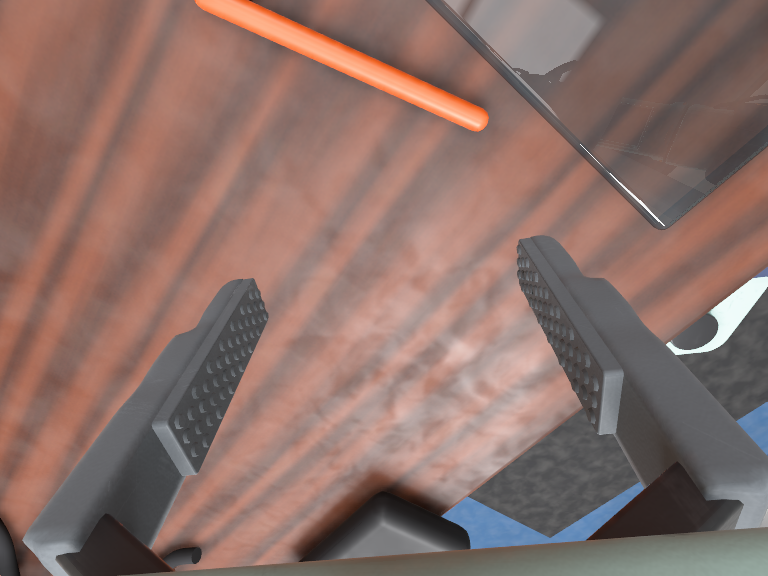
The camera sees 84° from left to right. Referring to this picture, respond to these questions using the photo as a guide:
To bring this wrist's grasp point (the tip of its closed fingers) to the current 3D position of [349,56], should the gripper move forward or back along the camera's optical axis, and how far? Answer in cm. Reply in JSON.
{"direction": "forward", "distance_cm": 9.4}

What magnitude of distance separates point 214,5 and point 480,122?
0.152m

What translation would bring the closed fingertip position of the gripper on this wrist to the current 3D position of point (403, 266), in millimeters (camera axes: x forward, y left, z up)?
(169, -13, 13)

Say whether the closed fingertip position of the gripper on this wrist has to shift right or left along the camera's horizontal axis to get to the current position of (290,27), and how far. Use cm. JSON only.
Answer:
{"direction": "left", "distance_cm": 4.9}

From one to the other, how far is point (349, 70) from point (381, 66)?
1.7 cm

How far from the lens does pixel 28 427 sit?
393 mm

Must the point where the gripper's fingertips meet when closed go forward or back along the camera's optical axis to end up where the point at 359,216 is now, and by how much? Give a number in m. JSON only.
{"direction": "forward", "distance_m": 0.151}

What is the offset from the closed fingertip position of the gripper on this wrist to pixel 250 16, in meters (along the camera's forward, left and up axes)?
(0.086, 0.069, 0.137)

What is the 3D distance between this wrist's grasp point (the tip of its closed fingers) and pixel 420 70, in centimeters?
16.3

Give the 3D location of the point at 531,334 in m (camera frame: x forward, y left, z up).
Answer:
(0.330, -0.113, -0.036)

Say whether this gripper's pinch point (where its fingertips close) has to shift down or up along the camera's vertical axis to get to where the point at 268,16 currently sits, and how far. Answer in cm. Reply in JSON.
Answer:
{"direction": "up", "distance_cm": 13.7}

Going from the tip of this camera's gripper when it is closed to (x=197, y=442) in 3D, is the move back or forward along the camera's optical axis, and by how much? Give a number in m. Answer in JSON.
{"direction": "back", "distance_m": 0.044}

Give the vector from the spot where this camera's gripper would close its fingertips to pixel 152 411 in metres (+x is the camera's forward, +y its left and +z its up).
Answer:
(-0.050, 0.047, -0.027)

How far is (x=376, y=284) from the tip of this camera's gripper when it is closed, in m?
0.176

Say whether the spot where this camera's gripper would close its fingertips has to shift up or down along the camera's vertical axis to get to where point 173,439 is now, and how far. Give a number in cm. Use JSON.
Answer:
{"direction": "down", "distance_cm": 3.2}

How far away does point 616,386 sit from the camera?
76 mm

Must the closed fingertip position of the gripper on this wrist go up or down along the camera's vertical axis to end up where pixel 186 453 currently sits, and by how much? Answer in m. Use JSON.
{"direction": "down", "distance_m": 0.036}

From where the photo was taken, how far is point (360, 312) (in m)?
0.323

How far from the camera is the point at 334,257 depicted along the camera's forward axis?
11.86 inches
